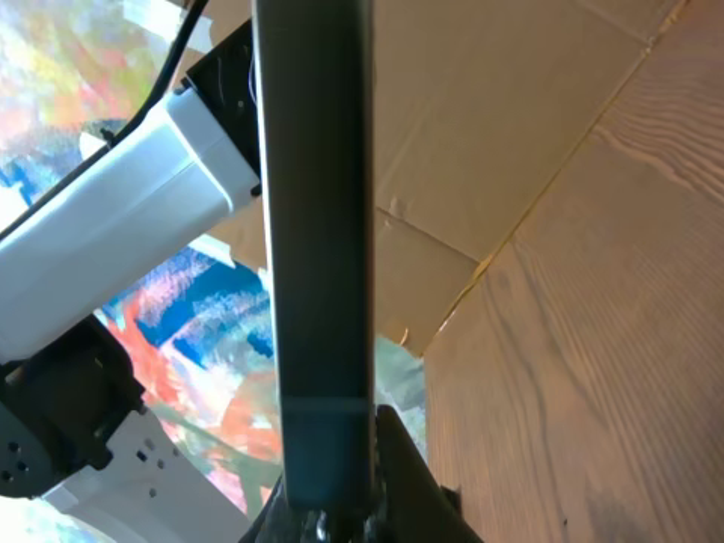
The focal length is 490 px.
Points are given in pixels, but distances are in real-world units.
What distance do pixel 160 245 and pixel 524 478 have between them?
0.399 metres

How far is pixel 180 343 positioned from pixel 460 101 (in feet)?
2.261

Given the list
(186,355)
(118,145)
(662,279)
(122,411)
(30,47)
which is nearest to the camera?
(118,145)

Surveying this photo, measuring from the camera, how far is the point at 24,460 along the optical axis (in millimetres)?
248

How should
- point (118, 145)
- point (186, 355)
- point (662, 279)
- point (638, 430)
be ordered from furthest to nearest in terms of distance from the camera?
point (186, 355), point (662, 279), point (638, 430), point (118, 145)

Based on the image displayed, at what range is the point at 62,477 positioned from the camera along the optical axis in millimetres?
259

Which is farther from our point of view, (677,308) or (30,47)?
(30,47)

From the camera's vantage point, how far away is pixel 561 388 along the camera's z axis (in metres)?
0.478

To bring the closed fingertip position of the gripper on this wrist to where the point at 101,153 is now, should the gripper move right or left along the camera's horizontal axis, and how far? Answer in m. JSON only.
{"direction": "left", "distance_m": 0.111}

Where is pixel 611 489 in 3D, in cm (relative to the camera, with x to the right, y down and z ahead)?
(18.1, 15.9, 36.3)

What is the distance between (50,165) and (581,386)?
2.928ft

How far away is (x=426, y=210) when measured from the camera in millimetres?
796

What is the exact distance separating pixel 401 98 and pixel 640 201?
36.0 cm

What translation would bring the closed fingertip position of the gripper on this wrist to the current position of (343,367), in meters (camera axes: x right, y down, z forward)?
(0.002, -0.023, -0.036)

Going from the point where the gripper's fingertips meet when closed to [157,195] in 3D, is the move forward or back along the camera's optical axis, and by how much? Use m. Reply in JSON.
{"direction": "forward", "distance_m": 0.112}

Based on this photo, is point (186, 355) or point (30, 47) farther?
point (186, 355)

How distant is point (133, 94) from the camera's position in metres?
0.780

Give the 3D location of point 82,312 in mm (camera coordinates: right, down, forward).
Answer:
(-140, 21, 237)

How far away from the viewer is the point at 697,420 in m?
0.329

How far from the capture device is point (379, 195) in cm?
79.3

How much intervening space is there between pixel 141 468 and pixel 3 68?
0.802 metres

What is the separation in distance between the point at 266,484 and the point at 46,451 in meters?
0.938

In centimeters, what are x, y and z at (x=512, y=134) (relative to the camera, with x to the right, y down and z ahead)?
(22.1, -20.2, 73.1)

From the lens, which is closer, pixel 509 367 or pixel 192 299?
pixel 509 367

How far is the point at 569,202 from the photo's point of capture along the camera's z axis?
65.3 cm

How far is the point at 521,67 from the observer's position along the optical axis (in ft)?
2.263

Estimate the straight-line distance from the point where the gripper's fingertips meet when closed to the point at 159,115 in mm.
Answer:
162
